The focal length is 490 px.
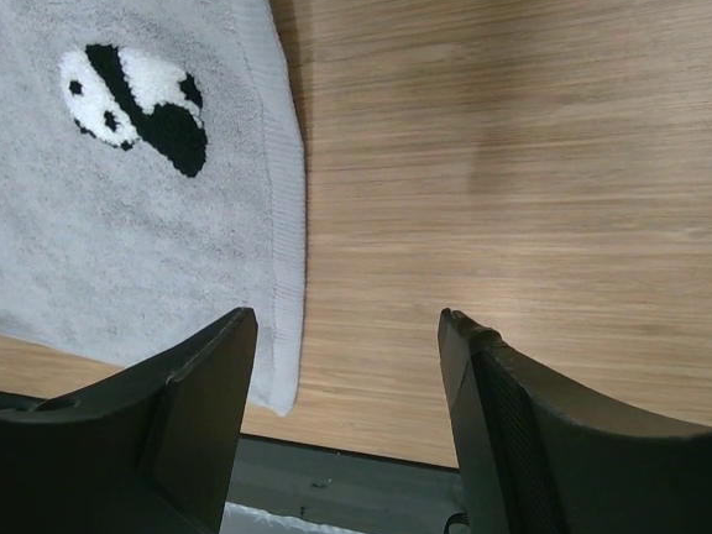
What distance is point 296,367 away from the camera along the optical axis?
10.74 inches

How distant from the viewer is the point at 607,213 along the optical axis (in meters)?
0.163

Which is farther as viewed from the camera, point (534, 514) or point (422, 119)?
point (422, 119)

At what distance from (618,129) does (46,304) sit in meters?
0.337

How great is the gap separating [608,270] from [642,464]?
14.3cm

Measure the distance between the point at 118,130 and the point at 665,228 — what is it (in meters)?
0.213

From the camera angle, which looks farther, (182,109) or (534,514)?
(182,109)

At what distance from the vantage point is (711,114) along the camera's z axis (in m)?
0.135

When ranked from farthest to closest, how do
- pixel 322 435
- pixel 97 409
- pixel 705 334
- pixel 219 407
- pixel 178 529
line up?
pixel 322 435 → pixel 705 334 → pixel 219 407 → pixel 178 529 → pixel 97 409

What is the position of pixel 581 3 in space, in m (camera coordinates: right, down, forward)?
(0.061, -0.071, 0.128)

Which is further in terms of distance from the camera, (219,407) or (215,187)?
(215,187)

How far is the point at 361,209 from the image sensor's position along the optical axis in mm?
192

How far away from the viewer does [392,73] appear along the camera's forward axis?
0.155m

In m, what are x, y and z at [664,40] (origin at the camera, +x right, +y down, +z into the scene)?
(0.083, -0.061, 0.128)

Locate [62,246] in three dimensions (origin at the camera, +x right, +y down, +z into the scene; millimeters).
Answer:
(-165, -12, 268)

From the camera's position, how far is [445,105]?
0.156 metres

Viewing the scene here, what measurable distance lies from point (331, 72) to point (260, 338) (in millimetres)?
153

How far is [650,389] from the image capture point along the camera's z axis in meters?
0.208

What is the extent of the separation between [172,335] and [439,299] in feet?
0.560

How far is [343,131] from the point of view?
0.568 feet

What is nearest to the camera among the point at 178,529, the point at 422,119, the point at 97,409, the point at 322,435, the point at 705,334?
the point at 97,409

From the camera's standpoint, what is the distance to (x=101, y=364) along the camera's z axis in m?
0.344

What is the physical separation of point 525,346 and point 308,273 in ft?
0.336
